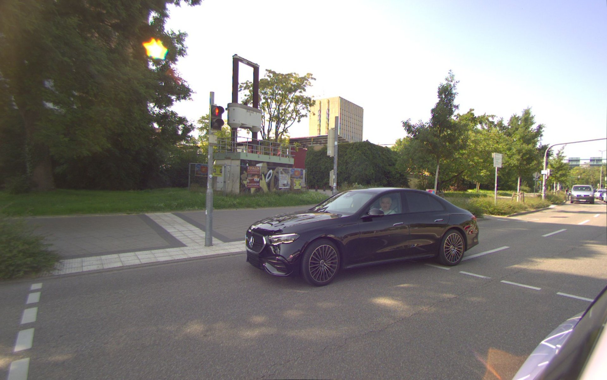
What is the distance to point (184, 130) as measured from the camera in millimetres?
16425

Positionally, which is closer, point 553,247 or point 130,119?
point 553,247

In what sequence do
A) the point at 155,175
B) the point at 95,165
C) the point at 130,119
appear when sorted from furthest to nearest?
the point at 155,175
the point at 95,165
the point at 130,119

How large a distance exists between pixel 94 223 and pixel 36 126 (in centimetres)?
414

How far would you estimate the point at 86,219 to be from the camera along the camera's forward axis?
970 centimetres

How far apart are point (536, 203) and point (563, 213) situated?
352 centimetres

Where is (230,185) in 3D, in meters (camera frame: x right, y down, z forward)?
(-4.13, -0.04, 18.81)

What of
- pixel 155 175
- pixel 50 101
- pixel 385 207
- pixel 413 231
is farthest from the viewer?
pixel 155 175

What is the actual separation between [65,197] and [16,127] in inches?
288

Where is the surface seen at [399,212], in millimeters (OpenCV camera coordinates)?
(1790, 444, 5639)

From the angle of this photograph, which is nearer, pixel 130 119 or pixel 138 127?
pixel 130 119

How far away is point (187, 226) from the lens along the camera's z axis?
371 inches

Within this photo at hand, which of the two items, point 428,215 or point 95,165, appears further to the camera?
point 95,165

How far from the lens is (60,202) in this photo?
480 inches

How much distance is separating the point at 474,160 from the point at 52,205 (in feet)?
104

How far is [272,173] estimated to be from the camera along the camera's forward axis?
20.3 m

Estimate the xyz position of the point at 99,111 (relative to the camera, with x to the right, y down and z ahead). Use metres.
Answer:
(-7.27, -2.61, 11.39)

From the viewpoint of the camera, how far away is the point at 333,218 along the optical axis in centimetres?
517

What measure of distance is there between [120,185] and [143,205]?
9.45 meters

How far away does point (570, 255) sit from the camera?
6.94 m

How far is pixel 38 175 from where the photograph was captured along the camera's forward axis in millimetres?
14597

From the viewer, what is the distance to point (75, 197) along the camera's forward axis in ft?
45.6

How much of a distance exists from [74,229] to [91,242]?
5.78 feet
